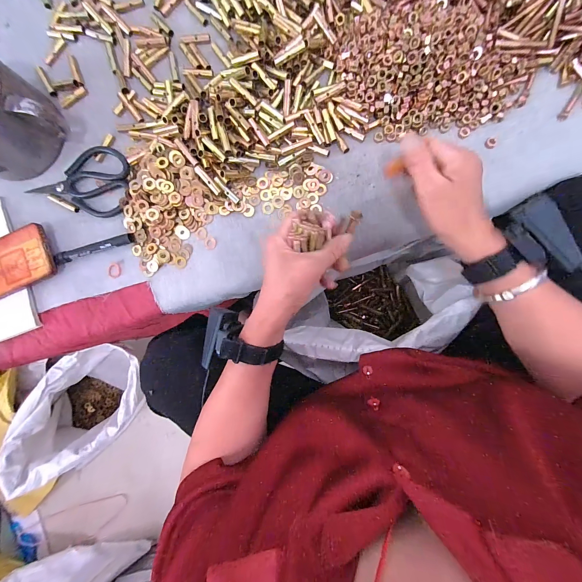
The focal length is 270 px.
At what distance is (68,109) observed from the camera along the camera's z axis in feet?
1.305

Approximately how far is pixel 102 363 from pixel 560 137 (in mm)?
1029

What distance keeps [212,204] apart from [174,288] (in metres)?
0.128

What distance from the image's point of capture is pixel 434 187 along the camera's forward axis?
0.264 m

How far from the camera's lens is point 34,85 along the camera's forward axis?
0.388 m

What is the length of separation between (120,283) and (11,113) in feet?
0.764

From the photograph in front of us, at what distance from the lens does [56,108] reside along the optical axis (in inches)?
15.77

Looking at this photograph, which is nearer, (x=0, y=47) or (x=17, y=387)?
(x=0, y=47)

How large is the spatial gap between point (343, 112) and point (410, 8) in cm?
14.8

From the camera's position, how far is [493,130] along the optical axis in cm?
35.3

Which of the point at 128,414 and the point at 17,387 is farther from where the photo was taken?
the point at 17,387

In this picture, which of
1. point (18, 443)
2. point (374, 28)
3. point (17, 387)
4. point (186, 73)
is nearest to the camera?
point (374, 28)

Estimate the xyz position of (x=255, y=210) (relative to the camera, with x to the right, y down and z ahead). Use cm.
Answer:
(-4.9, -11.1, 37.9)

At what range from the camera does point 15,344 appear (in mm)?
393

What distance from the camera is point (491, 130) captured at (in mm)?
353

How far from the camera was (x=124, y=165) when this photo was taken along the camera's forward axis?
381 mm

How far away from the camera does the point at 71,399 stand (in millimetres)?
795

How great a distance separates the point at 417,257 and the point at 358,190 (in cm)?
24.1

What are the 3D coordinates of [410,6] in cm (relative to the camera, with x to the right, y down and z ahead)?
(15.3, -36.6, 35.2)

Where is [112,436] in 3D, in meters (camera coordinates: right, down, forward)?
(-0.383, 0.312, 0.587)

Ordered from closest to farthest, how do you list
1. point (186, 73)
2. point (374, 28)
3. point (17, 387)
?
point (374, 28)
point (186, 73)
point (17, 387)

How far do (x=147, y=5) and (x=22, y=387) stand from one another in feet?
2.818

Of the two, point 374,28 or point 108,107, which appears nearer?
point 374,28
